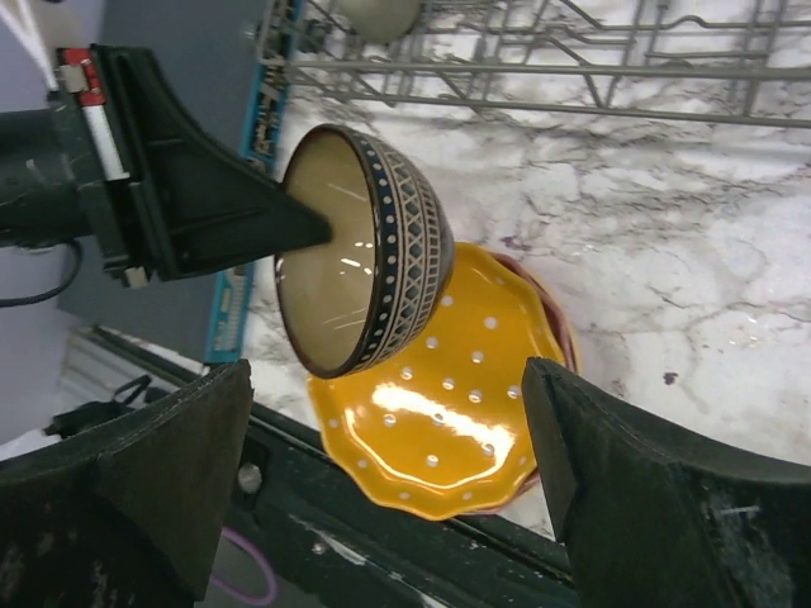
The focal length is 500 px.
Input: How far away from the fingertips is the orange white-dotted scalloped plate at (x=426, y=430)? Use a full sentence.
Output: The straight-line distance between the gripper tips and the orange white-dotted scalloped plate at (x=426, y=430) is 9 in.
Input: How far forward is the blue-patterned bowl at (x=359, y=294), measured from the fingertips along where the gripper points? Use a full sentence.
Output: The approach-axis offset between the TCP and the blue-patterned bowl is 4 in.
